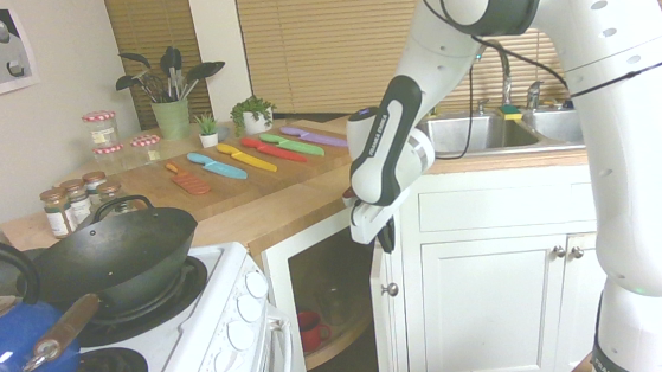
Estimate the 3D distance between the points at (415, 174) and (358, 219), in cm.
16.6
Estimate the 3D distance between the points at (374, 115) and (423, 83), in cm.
20.3
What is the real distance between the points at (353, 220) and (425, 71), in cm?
36.3
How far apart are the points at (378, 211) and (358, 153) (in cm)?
14.7
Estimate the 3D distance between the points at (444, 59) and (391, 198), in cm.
25.6
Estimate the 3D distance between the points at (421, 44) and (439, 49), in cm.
3.1
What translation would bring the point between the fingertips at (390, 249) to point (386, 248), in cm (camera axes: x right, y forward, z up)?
-0.8, -1.0, 0.4
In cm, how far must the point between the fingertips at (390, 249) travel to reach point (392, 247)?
1.8
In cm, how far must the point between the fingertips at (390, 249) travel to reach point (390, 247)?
2.3
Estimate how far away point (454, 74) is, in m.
0.705
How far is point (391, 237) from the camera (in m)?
1.064
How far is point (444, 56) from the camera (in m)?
0.682
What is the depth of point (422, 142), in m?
0.872
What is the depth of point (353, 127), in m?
0.892
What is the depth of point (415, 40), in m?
0.696
